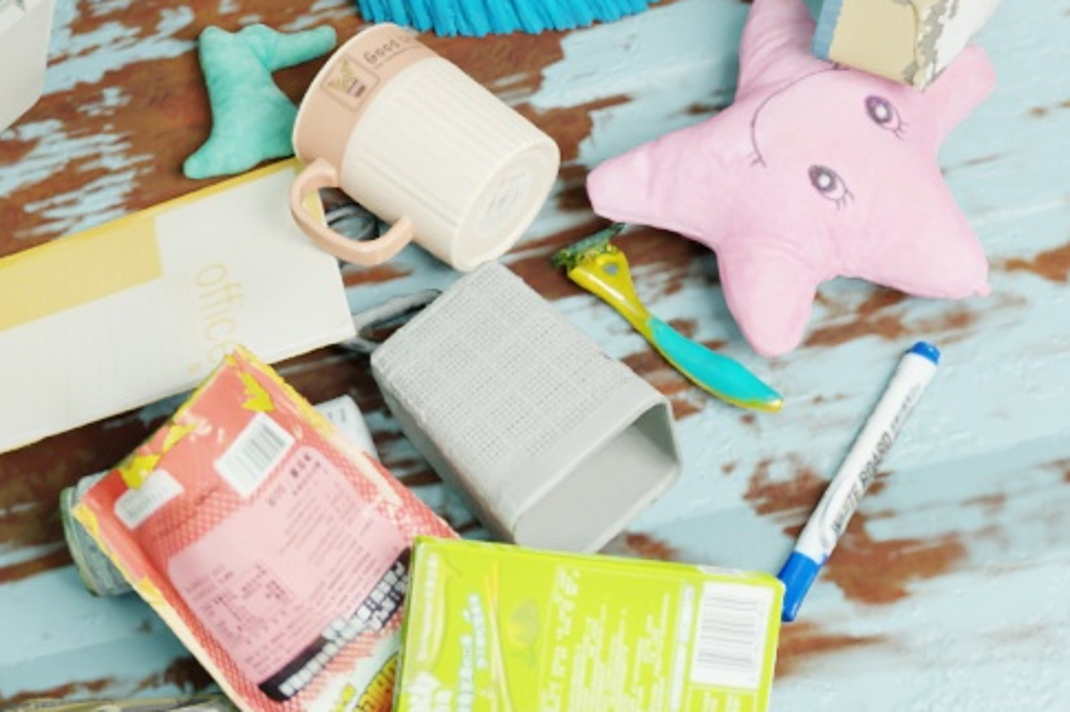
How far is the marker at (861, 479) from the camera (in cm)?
90.7
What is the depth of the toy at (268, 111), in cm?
107.0
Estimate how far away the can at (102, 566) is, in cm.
95.2
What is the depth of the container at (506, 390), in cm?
92.1
